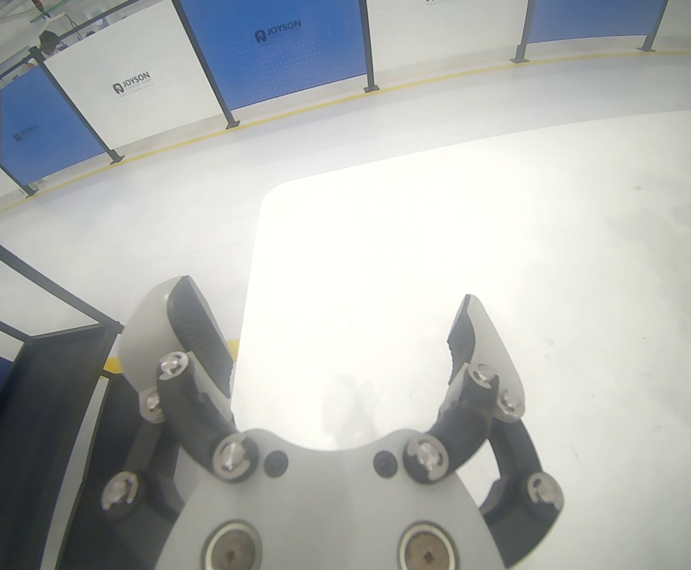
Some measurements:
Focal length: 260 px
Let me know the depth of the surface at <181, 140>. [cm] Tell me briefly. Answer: Maybe 272.0 cm.
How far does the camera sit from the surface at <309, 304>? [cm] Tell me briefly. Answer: Approximately 29.1 cm.
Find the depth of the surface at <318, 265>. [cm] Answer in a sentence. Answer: I'd estimate 32.3 cm.
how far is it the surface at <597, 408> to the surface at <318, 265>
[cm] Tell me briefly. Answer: Looks like 28.9 cm.
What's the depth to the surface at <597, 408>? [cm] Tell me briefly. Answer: Around 18.3 cm.
